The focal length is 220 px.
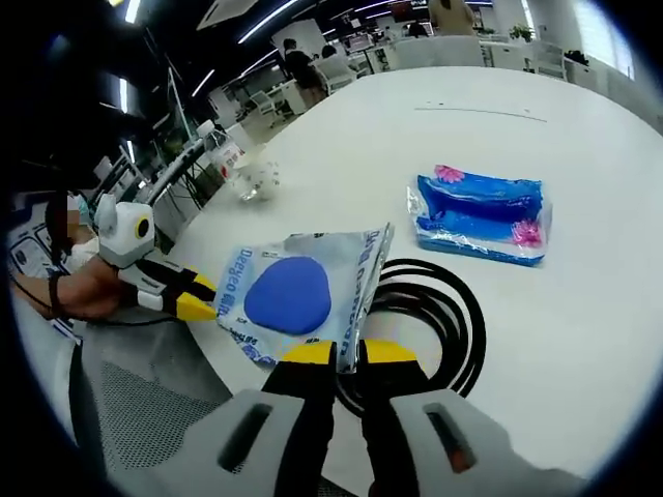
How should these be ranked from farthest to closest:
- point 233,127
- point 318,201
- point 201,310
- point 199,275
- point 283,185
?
point 233,127
point 283,185
point 318,201
point 199,275
point 201,310

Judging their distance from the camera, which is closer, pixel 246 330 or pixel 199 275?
pixel 246 330

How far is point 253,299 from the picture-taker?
0.210 m

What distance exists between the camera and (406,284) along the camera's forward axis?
0.556 feet

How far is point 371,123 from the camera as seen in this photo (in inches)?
16.34

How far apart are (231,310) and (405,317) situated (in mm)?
187

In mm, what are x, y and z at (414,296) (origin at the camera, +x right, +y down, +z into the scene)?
(59, 44, 165)

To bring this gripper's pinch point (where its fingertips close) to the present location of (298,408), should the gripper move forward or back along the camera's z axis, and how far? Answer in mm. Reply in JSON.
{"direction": "back", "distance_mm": 77}

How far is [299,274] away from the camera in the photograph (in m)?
0.199

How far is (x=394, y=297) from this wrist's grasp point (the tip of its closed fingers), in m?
0.055

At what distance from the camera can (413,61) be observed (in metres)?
1.843

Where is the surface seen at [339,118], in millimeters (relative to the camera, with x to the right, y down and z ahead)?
(-4, -326, 514)

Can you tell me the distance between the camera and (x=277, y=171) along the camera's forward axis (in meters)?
0.344

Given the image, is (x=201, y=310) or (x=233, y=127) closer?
(x=201, y=310)

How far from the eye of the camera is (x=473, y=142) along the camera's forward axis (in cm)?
25.8

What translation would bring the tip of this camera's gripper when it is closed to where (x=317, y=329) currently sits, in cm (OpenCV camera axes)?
(-3.0, 1.6, 4.0)

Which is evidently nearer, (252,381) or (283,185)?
(252,381)

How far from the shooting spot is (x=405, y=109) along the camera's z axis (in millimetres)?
414

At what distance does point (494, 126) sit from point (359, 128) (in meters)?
0.271

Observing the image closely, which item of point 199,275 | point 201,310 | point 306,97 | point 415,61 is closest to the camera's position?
point 201,310

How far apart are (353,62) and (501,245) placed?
3.464 metres

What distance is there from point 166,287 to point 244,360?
12.3 centimetres

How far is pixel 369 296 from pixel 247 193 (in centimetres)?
35.3

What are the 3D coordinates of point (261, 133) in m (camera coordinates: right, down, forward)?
(-1.684, -2.319, 4.031)

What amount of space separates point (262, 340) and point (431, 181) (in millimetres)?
221

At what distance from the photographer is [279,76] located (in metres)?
3.824

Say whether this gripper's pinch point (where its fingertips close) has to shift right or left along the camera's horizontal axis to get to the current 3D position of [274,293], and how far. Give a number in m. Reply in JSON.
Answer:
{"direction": "left", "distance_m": 0.076}
